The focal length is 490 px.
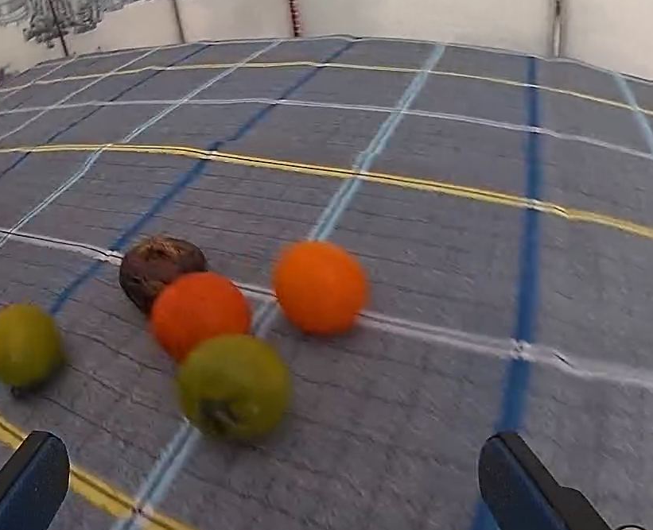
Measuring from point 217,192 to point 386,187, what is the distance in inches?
3.89

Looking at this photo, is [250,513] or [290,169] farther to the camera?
[290,169]

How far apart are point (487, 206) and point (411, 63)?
26.9cm

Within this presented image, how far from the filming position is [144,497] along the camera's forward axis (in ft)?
0.46

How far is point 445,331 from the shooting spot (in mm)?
188

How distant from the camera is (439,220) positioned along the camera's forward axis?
0.25 meters

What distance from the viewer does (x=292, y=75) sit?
451 mm

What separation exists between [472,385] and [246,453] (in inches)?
3.26

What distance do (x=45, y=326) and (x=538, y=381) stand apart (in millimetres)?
192

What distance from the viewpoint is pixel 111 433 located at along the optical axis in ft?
0.52

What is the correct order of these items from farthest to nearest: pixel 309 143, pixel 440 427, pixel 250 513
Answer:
pixel 309 143
pixel 440 427
pixel 250 513

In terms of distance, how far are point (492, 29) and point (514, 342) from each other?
755mm

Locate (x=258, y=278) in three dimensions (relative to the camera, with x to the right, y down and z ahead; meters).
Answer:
(-0.031, 0.006, 0.221)

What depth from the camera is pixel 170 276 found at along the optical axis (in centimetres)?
19.8

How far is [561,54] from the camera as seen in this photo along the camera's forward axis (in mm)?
723

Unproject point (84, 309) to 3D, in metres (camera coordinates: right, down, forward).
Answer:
(-0.114, 0.020, 0.212)

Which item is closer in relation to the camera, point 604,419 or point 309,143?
point 604,419

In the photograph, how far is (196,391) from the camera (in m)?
0.14

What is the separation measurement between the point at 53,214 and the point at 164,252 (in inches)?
5.68

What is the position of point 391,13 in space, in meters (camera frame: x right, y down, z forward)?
(0.127, -0.456, 0.803)

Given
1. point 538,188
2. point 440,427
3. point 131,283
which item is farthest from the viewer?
point 538,188

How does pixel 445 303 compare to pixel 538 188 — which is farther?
pixel 538 188

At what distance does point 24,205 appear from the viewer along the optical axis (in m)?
0.31
